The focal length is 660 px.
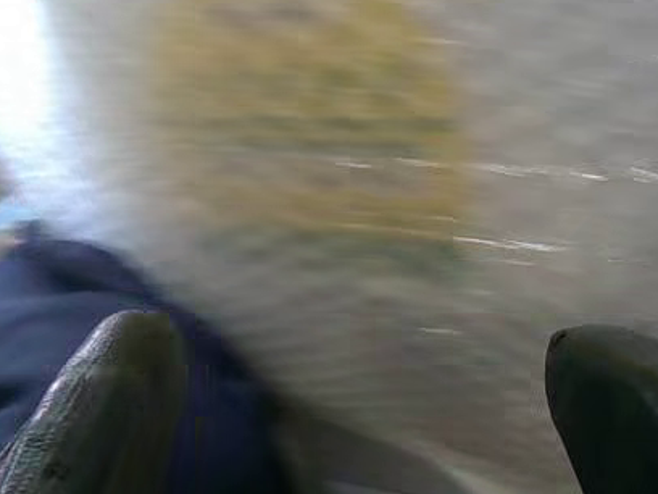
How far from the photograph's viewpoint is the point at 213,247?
0.191 m

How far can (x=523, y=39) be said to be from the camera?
0.403 ft

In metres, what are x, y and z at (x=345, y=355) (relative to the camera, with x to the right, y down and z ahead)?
(0.005, 0.032, 0.191)

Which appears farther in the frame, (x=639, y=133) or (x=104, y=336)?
(x=639, y=133)

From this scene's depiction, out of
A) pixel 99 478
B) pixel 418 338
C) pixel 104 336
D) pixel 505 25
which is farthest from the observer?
pixel 418 338

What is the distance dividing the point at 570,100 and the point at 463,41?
0.023m

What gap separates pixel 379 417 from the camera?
20.2 centimetres

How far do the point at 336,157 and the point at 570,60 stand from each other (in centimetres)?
5.3

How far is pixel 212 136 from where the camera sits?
0.168 m

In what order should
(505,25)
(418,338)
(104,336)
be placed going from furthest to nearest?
(418,338) > (505,25) > (104,336)

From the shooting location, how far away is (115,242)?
217 mm

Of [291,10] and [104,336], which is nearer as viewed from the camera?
[104,336]

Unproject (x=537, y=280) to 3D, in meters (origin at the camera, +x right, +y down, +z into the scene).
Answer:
(0.046, 0.007, 0.146)

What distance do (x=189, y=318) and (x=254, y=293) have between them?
0.023 meters

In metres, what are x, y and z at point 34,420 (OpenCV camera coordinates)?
(-0.033, 0.019, 0.071)

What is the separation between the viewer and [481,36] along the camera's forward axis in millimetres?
125

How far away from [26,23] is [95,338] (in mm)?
139

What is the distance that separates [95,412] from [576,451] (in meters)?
0.069

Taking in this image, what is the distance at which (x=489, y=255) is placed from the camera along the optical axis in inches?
5.81

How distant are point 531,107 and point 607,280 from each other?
0.133 feet

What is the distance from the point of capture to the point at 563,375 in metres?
0.094

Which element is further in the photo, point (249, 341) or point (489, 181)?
point (249, 341)

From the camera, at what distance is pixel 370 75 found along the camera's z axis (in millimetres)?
136
